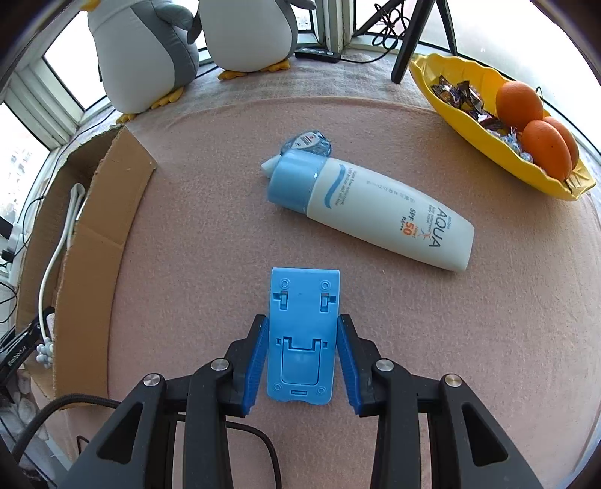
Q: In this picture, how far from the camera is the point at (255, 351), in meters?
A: 0.087 m.
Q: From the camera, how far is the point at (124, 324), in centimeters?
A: 15.1 cm.
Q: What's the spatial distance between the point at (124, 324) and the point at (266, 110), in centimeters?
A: 24.5 cm.
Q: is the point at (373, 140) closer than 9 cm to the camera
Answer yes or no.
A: No.
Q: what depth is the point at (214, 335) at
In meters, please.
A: 0.142 m.
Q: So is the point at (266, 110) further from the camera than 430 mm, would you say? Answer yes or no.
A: No.
